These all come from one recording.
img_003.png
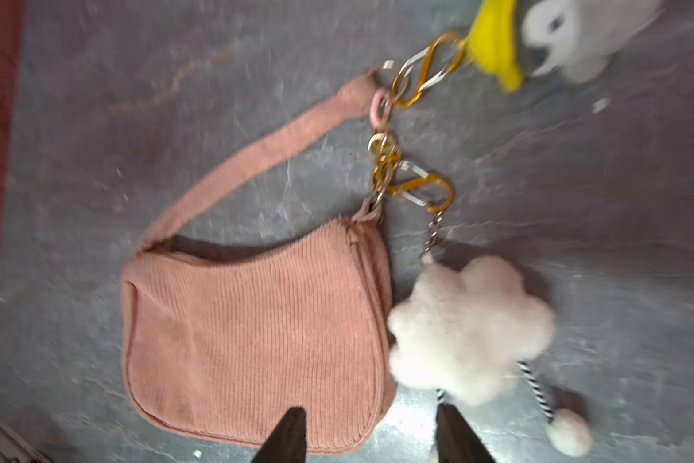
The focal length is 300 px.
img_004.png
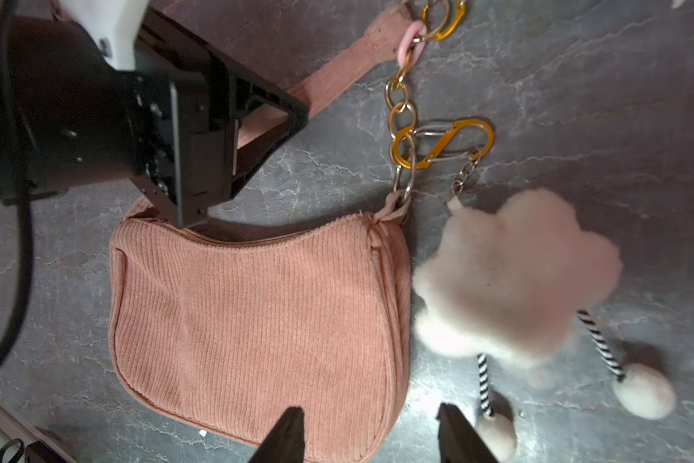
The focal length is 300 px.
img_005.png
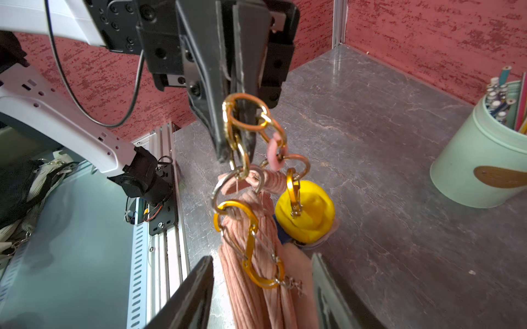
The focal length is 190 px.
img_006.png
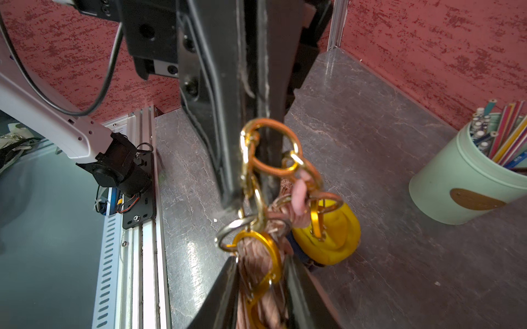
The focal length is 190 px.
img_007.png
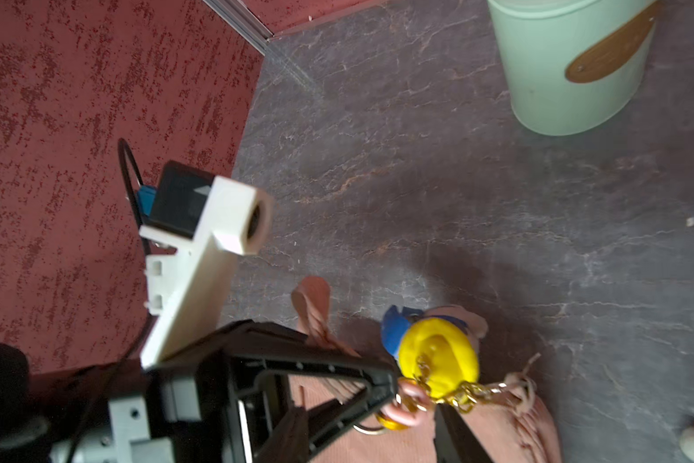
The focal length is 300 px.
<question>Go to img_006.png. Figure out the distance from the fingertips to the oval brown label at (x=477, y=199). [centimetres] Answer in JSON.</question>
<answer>{"value_cm": 36.0}</answer>
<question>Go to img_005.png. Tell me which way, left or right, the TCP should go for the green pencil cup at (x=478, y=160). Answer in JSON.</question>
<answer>{"value": "right"}</answer>
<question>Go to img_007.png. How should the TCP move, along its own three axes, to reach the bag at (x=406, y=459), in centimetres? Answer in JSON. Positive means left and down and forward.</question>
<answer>{"left_cm": -3.7, "down_cm": 20.6, "forward_cm": 11.3}</answer>
